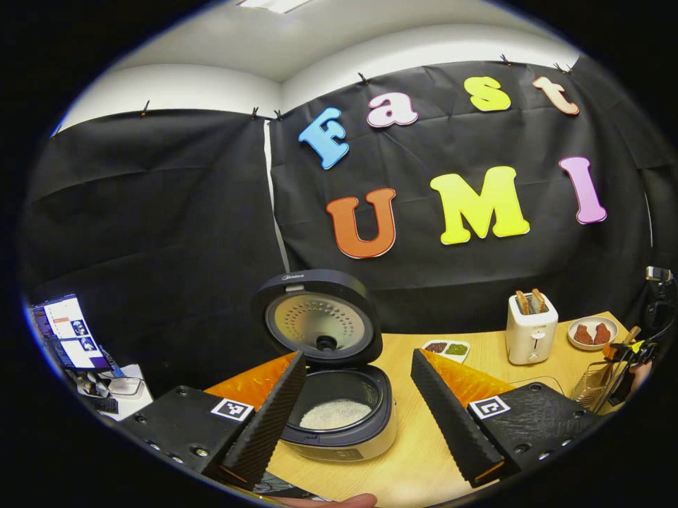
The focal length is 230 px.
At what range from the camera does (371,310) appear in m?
0.319

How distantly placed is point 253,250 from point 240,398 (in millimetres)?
977

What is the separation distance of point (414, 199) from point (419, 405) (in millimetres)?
739

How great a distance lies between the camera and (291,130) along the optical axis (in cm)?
106.2

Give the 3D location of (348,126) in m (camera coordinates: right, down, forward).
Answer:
(0.028, -0.681, 0.903)

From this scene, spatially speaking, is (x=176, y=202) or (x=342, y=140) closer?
(x=176, y=202)

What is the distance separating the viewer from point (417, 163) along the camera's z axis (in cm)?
75.6

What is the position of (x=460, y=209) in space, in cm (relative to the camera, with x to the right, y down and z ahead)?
(41.5, -17.6, 68.4)

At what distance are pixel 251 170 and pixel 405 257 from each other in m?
0.887

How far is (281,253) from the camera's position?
42.50 inches

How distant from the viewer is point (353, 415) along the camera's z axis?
0.335m

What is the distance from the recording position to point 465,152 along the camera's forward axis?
65.3 centimetres

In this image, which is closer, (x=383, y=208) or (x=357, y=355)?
(x=357, y=355)

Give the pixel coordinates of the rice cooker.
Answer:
[337,430]

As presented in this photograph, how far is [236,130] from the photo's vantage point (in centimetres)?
96.3

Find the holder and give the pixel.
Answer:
(590, 384)

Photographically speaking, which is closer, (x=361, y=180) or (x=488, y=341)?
(x=488, y=341)

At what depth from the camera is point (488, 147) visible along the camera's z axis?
0.600 m

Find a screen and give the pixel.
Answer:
(69, 331)

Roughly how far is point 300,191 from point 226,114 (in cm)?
73.0
